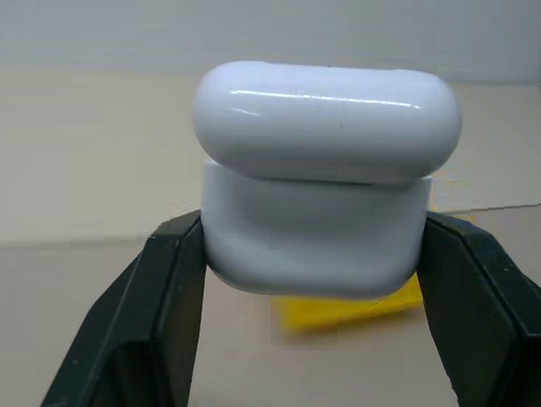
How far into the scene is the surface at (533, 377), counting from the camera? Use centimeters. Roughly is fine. Approximately 6 centimeters.
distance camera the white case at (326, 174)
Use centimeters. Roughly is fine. Approximately 8 centimeters.
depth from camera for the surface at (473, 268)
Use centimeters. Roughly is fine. Approximately 7 centimeters.
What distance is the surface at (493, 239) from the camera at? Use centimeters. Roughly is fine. Approximately 7 centimeters.
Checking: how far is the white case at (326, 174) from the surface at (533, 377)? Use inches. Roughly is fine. Approximately 2 inches.
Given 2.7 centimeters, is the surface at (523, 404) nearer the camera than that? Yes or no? No.
